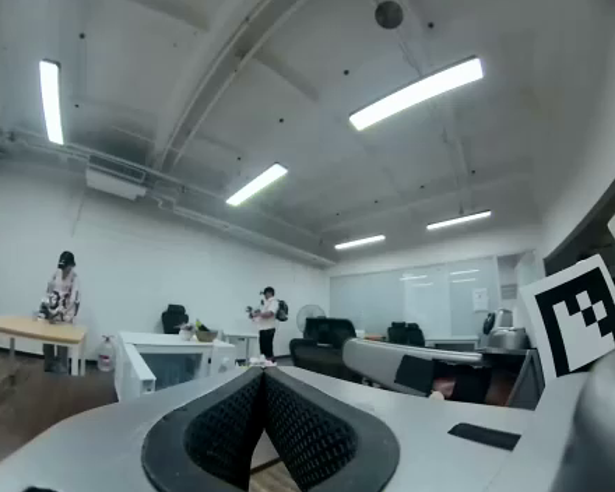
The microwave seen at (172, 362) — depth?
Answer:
0.66 m.
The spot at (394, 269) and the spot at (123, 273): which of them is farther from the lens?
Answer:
The spot at (394, 269).
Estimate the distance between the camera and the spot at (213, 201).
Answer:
4.31 m.
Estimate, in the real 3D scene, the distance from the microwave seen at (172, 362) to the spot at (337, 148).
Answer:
3.73 m.
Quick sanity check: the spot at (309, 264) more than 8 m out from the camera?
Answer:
No.
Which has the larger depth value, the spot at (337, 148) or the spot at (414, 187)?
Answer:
The spot at (414, 187).
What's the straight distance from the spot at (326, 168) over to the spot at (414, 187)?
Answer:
2.17 m.
